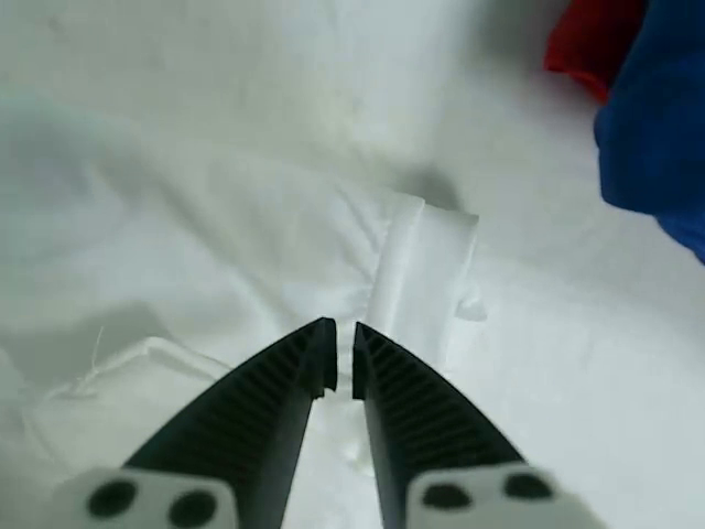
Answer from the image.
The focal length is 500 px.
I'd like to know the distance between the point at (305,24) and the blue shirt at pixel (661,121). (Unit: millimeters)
102 millimeters.
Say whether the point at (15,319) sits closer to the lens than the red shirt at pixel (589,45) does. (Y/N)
N.
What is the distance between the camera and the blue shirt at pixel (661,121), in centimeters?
10.0 centimeters.
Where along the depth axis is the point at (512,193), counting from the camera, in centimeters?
16.5 centimeters.
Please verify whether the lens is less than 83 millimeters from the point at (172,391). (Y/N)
N.
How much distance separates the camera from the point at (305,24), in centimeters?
15.0 centimeters.
